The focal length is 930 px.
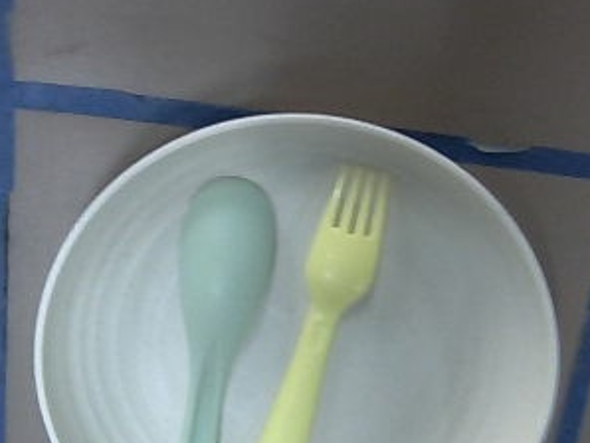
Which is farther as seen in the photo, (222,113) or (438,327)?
(438,327)

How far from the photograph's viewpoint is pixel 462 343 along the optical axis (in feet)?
1.231

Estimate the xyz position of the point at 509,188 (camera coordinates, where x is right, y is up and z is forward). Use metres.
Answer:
(0.082, 0.012, 0.359)

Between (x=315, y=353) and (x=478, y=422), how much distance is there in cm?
7.7

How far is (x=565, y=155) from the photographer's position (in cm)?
35.6

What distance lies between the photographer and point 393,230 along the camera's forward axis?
0.362 m

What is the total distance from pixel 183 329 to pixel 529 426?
0.144 meters

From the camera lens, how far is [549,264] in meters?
0.368

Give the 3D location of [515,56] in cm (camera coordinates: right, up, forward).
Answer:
(8.0, 6.0, 34.6)

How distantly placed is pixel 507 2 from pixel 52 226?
18.8 cm

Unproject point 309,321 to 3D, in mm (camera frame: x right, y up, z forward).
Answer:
(6, -39, 361)

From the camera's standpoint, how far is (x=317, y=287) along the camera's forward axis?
353 millimetres

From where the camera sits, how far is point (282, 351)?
14.73 inches

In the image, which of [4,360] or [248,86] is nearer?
[248,86]

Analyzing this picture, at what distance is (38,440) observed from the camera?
0.380 m

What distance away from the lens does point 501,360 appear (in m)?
0.374

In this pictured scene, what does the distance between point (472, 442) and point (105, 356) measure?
156 millimetres

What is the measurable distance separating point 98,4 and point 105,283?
0.337 feet

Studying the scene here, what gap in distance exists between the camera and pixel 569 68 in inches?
13.69

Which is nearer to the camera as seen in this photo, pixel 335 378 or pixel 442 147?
pixel 442 147

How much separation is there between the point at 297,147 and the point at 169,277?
72mm
